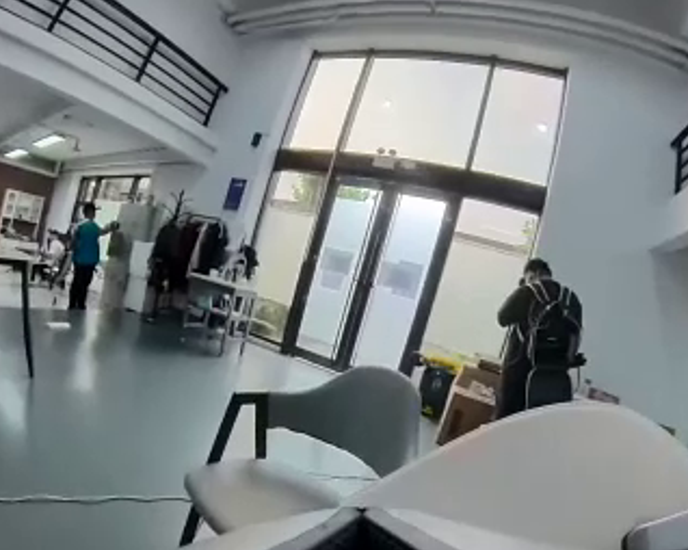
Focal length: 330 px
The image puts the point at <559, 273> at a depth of 293 cm.
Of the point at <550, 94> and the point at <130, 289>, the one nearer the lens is the point at <550, 94>.
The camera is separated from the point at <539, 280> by 203 cm.
